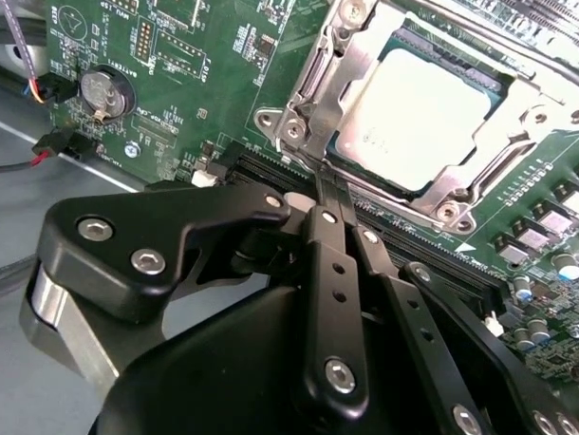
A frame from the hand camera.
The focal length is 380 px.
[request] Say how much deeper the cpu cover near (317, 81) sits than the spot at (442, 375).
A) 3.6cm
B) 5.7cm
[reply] B
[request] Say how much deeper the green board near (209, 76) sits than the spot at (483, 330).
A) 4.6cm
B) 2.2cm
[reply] A
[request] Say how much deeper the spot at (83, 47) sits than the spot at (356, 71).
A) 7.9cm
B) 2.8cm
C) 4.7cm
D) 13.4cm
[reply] B
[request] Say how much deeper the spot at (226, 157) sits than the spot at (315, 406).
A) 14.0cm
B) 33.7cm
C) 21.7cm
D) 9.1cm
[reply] D
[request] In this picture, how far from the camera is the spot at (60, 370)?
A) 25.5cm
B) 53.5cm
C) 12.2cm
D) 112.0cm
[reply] C
